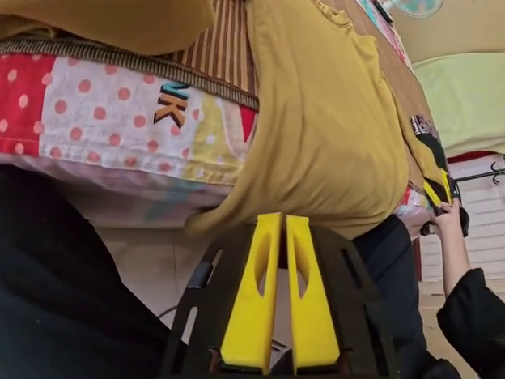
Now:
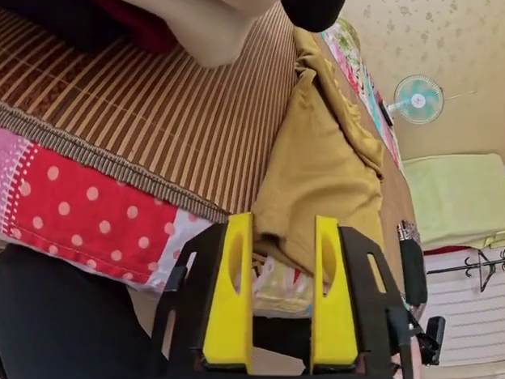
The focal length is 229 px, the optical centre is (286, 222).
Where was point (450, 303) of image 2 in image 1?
[479, 213]
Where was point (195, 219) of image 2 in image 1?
[75, 63]
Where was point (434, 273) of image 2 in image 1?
[460, 181]
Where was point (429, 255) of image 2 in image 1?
[451, 162]
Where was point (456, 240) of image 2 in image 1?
[480, 145]
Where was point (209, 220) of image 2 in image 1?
[92, 61]
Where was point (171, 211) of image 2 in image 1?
[49, 63]
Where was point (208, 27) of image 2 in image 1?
moved
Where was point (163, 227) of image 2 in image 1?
[40, 80]
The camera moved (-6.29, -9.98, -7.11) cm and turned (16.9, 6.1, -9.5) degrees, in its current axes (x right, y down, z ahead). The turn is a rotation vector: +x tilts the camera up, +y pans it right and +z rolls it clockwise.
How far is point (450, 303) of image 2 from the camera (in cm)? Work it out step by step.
Match in image 1: (479, 213)
Lens distortion: too large to triangulate
Depth by eye ≈ 212.0 cm
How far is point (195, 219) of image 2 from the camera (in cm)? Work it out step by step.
Match in image 1: (75, 63)
Lens distortion: too large to triangulate
Depth by eye ≈ 17.9 cm
